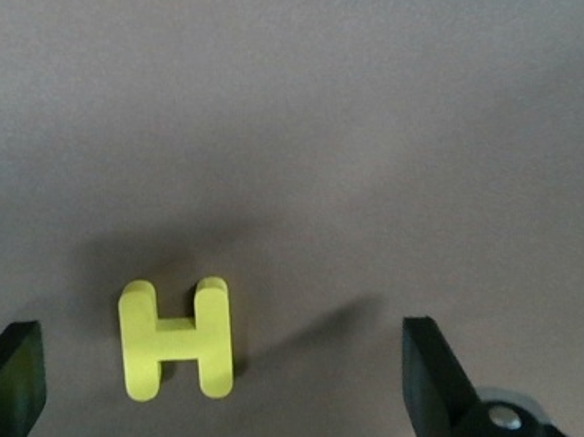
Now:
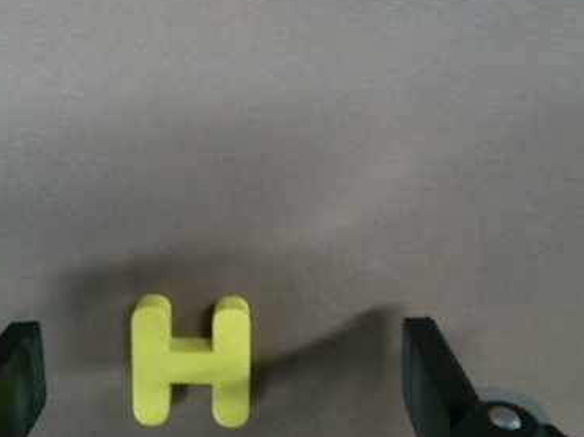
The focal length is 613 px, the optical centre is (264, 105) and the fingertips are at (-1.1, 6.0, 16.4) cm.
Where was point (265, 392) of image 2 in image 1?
[248, 363]
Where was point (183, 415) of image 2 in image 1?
[173, 389]
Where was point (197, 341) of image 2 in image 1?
[182, 320]
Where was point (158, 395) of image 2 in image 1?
[148, 372]
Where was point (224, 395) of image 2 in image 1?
[209, 368]
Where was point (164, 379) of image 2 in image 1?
[153, 357]
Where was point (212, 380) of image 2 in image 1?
[197, 356]
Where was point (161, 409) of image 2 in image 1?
[152, 385]
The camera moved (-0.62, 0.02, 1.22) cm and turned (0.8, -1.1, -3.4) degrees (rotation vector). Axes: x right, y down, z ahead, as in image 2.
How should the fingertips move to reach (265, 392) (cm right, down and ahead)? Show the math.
Same point in image 1: (248, 363)
Lens distortion: small
Without the rotation = (248, 363) rotated by (-0.8, 1.1, 3.4) degrees = (244, 372)
Shift in x = 244 − 265 = -21 px
Pixels from centre = 244 − 264 = -20 px
Depth = (focal length × move right − pixels from centre × move ahead) ÷ shift = (613 × (-0.62) − (-20) × 1.22) ÷ (-21) = (-380.06 − (-24.4)) ÷ (-21) = -355.66 ÷ (-21) = 16.9 cm
Right of the camera = (x − centre x) × depth ÷ focal length = (265 − 264) × 16.9 ÷ 613 = 0.0 cm
Down from the camera = (y − centre y) × depth ÷ focal length = (392 − 105) × 16.9 ÷ 613 = 7.9 cm
From the fingertips = (right, down, depth) − fingertips = (0.0, 7.9, 16.9) − (-1.1, 6.0, 16.4) = (1.1, 1.9, 0.5) cm
Between the fingers? no
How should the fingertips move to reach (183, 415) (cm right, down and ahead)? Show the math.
Same point in image 1: (173, 389)
Lens distortion: small
Without the rotation = (173, 389) rotated by (-0.8, 1.1, 3.4) degrees = (167, 393)
Shift in y = 393 − 415 = -22 px
Pixels from centre = 393 − 105 = 288 px
Depth = (focal length × move down − pixels from centre × move ahead) ÷ shift = (613 × 0.02 − 288 × 1.22) ÷ (-22) = (12.26 − 351.36) ÷ (-22) = -339.1 ÷ (-22) = 15.4 cm
Right of the camera = (x − centre x) × depth ÷ focal length = (183 − 264) × 15.4 ÷ 613 = -2.0 cm
Down from the camera = (y − centre y) × depth ÷ focal length = (415 − 105) × 15.4 ÷ 613 = 7.8 cm
From the fingertips = (right, down, depth) − fingertips = (-2.0, 7.8, 15.4) − (-1.1, 6.0, 16.4) = (-0.9, 1.8, -1.0) cm
Between the fingers? maybe
